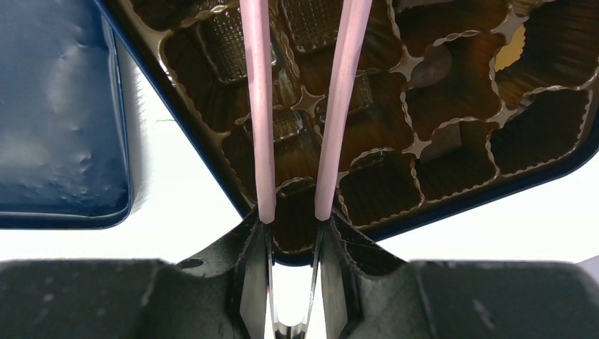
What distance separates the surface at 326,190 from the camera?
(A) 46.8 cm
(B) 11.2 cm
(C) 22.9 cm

B

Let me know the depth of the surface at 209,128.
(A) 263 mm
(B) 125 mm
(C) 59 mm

B

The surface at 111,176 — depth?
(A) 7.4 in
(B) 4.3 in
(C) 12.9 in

A

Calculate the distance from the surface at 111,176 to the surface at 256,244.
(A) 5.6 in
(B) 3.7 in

A

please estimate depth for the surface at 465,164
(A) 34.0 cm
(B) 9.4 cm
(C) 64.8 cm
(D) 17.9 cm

D

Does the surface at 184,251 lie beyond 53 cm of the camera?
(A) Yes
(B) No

B

